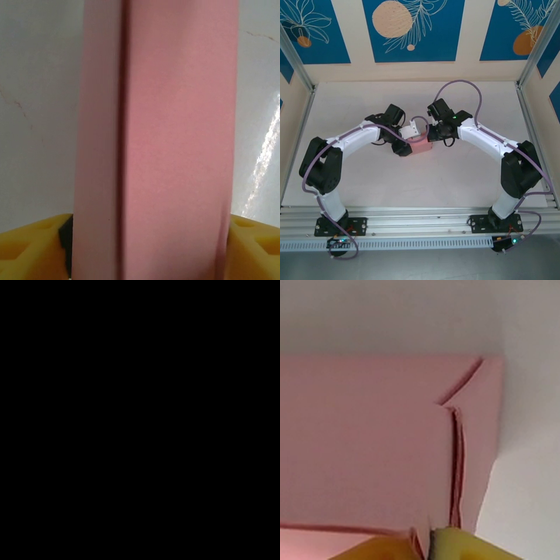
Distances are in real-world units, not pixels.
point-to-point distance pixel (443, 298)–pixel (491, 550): 5.4in
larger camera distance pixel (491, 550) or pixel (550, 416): Pixel (550, 416)
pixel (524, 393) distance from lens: 8.1in
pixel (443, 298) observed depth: 8.1in
